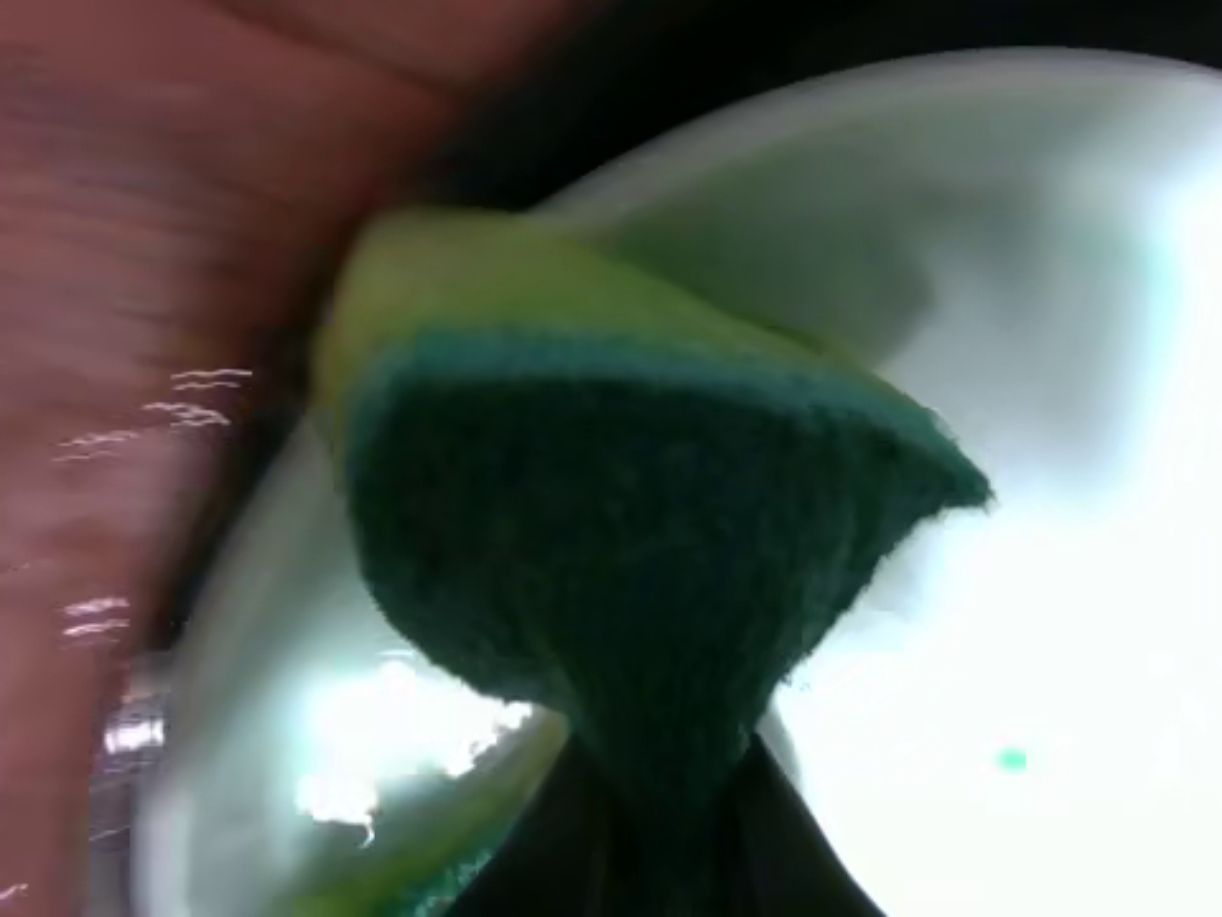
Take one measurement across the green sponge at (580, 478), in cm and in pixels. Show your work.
Physical size ≈ 6.3 cm
Edge pixels: (337, 293), (808, 653)
Size in the image = sqrt((808 - 337)^2 + (653 - 293)^2) = 593 px
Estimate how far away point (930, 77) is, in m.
0.09
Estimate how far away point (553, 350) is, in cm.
8.0
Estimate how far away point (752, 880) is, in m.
0.06
